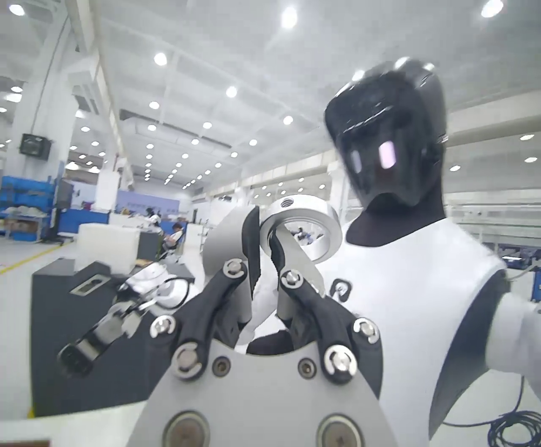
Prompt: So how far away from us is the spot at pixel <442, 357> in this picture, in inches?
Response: about 8.0 in

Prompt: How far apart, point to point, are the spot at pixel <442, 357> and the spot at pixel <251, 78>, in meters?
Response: about 5.877 m

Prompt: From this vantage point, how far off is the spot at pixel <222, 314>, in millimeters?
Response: about 79 mm

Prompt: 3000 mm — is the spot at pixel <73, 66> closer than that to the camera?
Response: no

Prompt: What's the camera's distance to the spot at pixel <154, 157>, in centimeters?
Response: about 772.8 cm

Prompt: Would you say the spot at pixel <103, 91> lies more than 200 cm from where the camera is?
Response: yes

